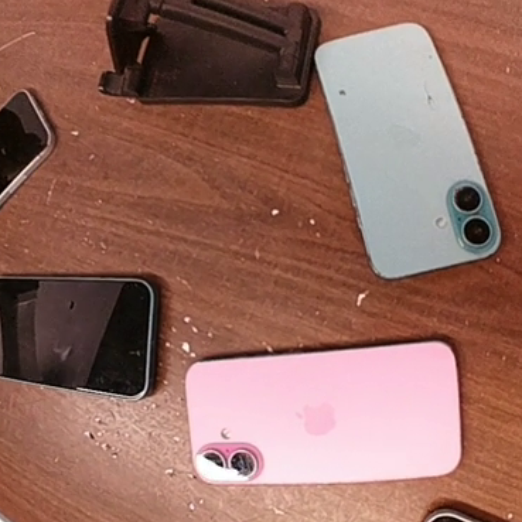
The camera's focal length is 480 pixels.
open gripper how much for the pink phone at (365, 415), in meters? roughly 0.070 m
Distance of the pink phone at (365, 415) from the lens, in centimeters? roughly 24.0 cm
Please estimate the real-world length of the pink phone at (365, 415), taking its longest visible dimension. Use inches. roughly 5.7 in
